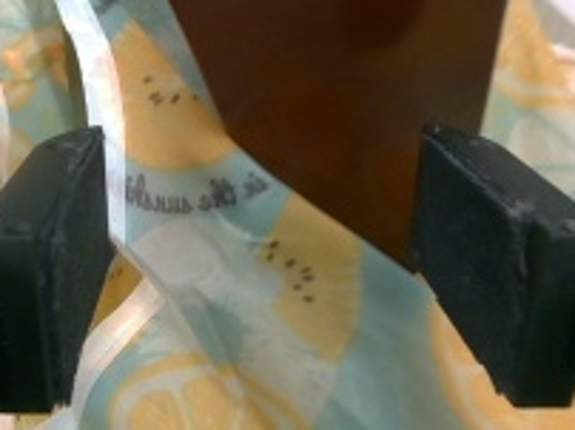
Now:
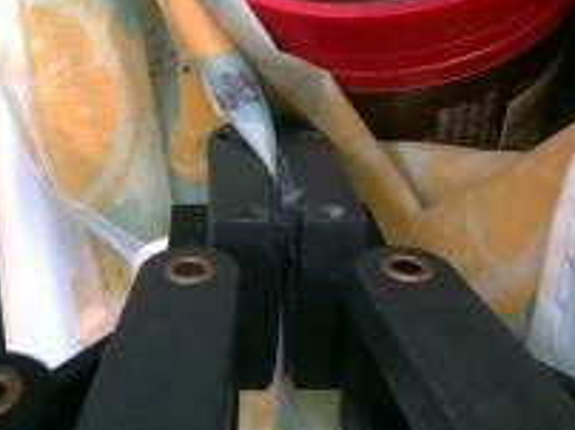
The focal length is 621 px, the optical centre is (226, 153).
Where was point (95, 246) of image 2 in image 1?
hidden
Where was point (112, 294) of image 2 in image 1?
hidden
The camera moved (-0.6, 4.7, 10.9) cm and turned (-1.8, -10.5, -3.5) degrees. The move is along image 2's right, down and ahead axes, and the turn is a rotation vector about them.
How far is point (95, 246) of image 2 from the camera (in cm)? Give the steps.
Same point in image 1: hidden, so can't triangulate
Depth by eye ≈ 12.7 cm
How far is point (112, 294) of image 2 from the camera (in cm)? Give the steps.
Same point in image 1: hidden, so can't triangulate
Depth by eye ≈ 12.2 cm
